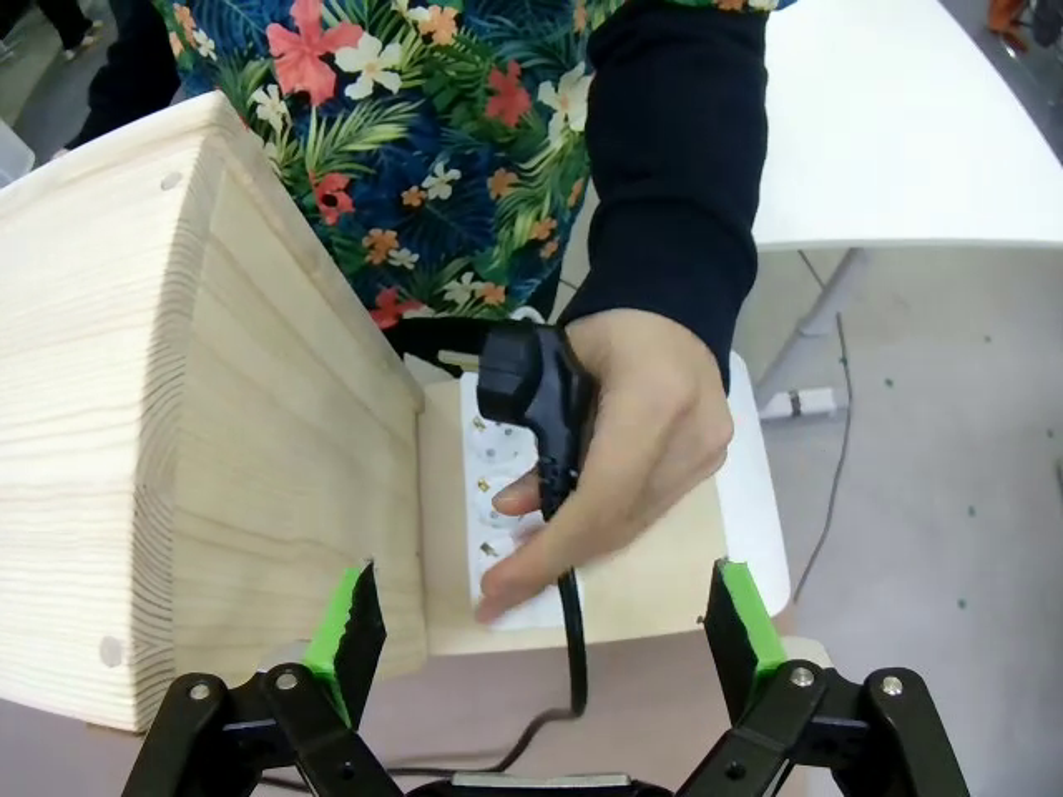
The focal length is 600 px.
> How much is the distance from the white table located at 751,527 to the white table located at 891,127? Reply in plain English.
It's about 0.550 metres.
